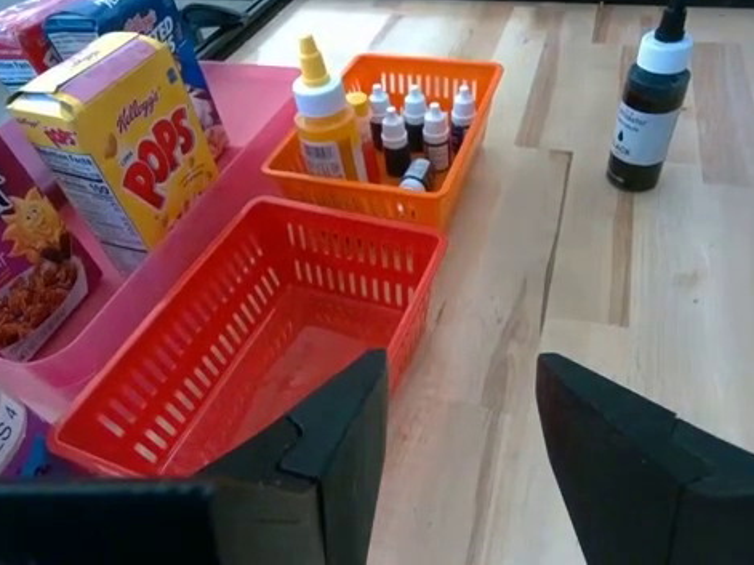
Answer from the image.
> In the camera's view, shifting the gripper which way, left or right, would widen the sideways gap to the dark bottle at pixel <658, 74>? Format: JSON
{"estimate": "left"}
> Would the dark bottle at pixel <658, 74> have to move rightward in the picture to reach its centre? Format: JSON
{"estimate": "no"}
